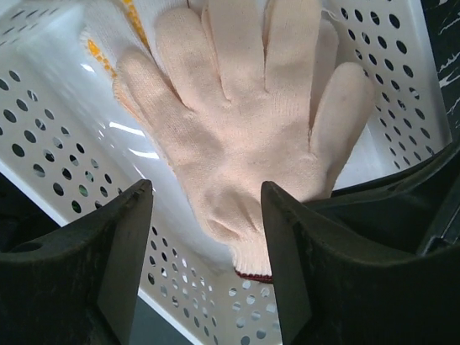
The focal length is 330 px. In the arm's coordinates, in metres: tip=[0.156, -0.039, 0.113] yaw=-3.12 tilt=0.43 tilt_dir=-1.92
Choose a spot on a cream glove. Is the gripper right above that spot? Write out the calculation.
Cream glove: at (230, 122)
Spot straight below the gripper: (190, 126)
Error right in the image ~ 0.026 m
Error up in the image ~ 0.001 m
Image right, in the arm's axes = (cos(yaw), sin(yaw)) = (cos(-3.12), sin(-3.12)) = (-1.000, -0.022)
Image up, in the arm's axes = (-sin(yaw), cos(yaw)) = (0.022, -1.000)
Move = error right * image right + error up * image up = 0.026 * (-1.000, -0.022) + 0.001 * (0.022, -1.000) = (-0.026, -0.002) m
Target = tip + move = (0.156, -0.039) + (-0.026, -0.002) = (0.130, -0.041) m
Length of the move = sqrt((-0.026)**2 + (-0.002)**2) = 0.026 m
Lined up (within 0.02 m)? 0.026 >= 0.02, so no
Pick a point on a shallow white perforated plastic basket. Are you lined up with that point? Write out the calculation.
Shallow white perforated plastic basket: at (26, 101)
Spot straight below the gripper: (190, 126)
Error right in the image ~ -0.098 m
Error up in the image ~ 0.020 m
Image right, in the arm's axes = (cos(yaw), sin(yaw)) = (cos(-3.12), sin(-3.12)) = (-1.000, -0.022)
Image up, in the arm's axes = (-sin(yaw), cos(yaw)) = (0.022, -1.000)
Move = error right * image right + error up * image up = -0.098 * (-1.000, -0.022) + 0.020 * (0.022, -1.000) = (0.098, -0.018) m
Target = tip + move = (0.156, -0.039) + (0.098, -0.018) = (0.254, -0.057) m
Length of the move = sqrt(0.098**2 + (-0.018)**2) = 0.100 m
Lined up (within 0.02 m)? 0.100 >= 0.02, so no
